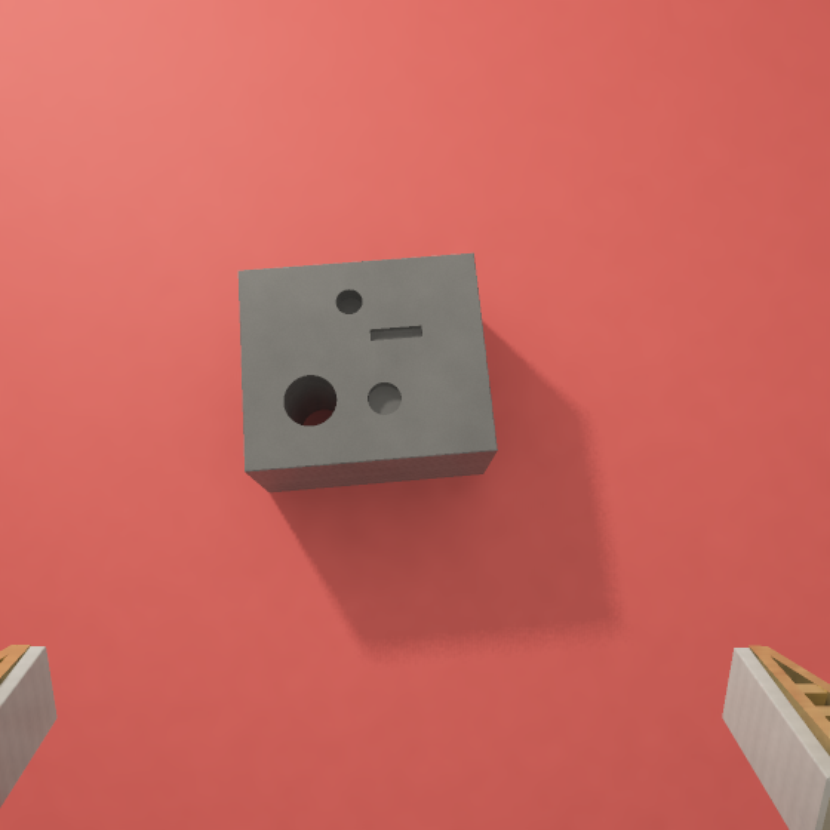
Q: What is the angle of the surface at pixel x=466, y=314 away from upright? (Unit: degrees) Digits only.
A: 90
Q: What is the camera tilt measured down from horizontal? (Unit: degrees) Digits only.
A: 76
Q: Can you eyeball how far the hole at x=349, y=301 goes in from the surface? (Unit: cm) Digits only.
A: 1
